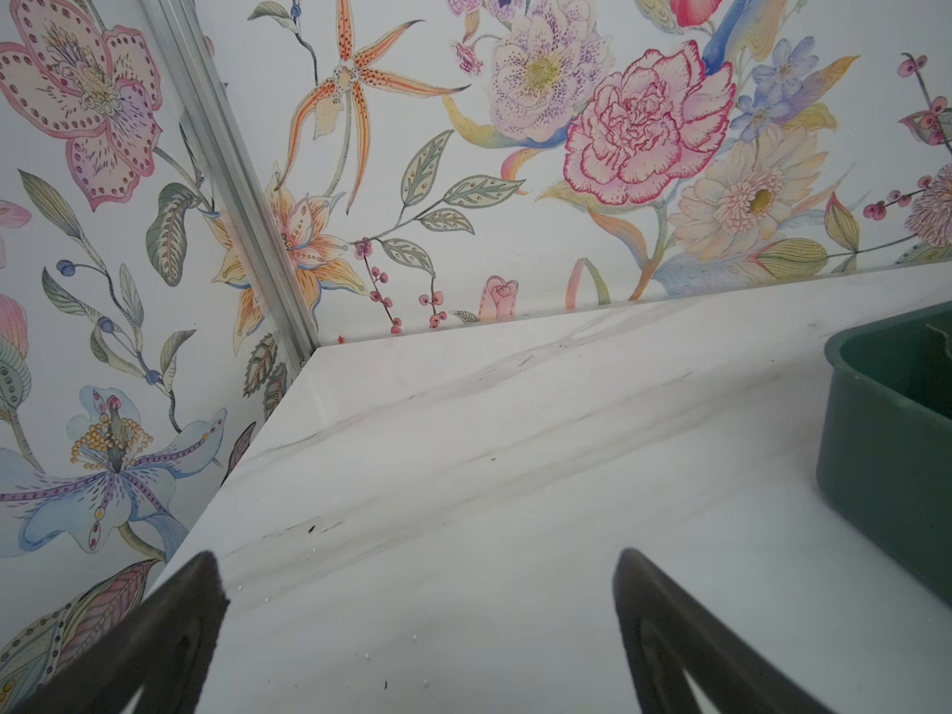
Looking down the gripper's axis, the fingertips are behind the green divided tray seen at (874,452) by 3 in.
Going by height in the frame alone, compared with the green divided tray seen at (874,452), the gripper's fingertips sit lower.
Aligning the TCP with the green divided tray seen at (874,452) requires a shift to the right.
